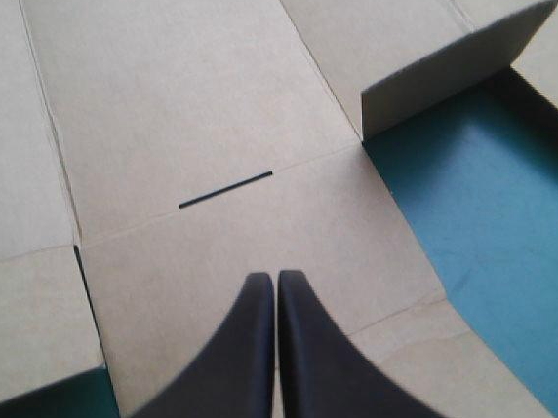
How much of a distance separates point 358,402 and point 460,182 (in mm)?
254

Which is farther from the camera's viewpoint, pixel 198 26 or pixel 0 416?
pixel 198 26

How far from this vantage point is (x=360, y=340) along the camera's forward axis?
260 millimetres

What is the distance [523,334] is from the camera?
10.39 inches

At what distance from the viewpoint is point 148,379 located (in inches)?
9.85

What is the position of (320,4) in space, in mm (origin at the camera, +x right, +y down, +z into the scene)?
(31, -152, 350)

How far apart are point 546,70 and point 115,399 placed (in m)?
0.334

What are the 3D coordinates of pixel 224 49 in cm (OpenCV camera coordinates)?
(-3.8, -11.2, 33.1)

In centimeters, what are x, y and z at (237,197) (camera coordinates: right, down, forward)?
(-2.5, -0.7, 29.0)

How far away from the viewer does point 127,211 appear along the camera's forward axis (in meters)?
0.283

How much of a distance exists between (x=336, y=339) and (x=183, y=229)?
20.6 cm

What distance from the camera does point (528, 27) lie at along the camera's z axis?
275mm

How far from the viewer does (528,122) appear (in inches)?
12.41

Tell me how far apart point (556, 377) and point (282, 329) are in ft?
0.729

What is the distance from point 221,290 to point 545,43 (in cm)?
28.1

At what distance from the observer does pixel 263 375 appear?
7.6 centimetres

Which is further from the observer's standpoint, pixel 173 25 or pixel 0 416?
pixel 173 25

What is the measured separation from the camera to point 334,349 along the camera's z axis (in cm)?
8.3

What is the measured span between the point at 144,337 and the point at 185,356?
2.4cm

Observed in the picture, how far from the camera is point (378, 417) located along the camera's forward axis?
63 millimetres
